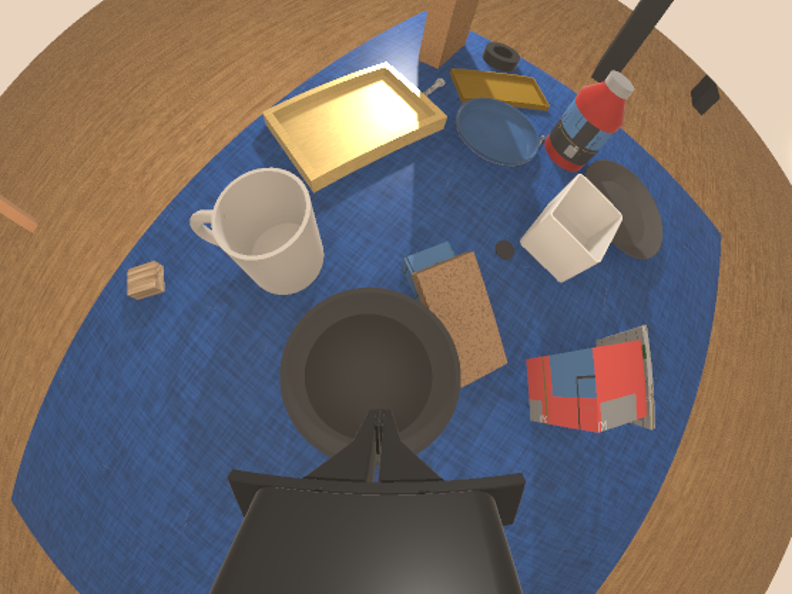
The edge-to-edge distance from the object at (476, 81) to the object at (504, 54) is 0.018 m.
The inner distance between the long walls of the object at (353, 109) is 0.100 m.
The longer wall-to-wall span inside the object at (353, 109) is 0.149 m.
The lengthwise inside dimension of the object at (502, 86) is 0.126 m.
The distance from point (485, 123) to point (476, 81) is 0.084 m.
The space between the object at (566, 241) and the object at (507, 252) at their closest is 0.011 m.
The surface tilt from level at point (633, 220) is 0 degrees.
